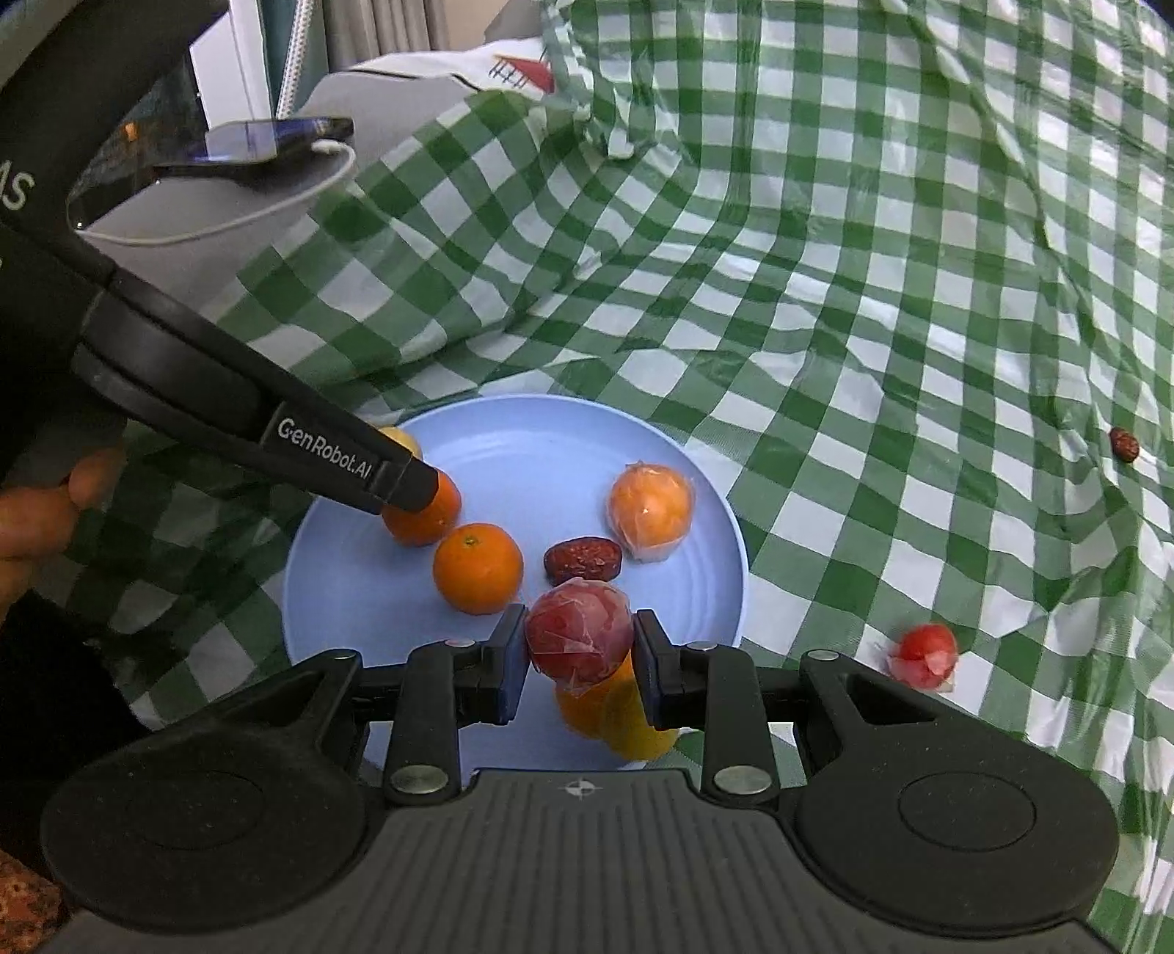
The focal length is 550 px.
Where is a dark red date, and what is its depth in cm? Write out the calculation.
Location: (582, 559)
Edge pixels: (544, 563), (623, 556)
Apparent size = √((623 − 544)² + (563 − 556)²) = 79 px
Physical size ≈ 3.4 cm
Distance from the camera = focal length × physical size ÷ apparent size = 550 × 3.4 ÷ 79 = 23.7 cm
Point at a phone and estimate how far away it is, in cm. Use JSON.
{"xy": [265, 139], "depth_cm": 24.1}
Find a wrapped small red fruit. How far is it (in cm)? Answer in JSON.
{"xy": [926, 652], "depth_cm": 18.7}
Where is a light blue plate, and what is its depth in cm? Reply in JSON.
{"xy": [529, 448], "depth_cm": 28.1}
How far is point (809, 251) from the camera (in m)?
0.424
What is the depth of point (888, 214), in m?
0.380
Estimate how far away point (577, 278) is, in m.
0.404
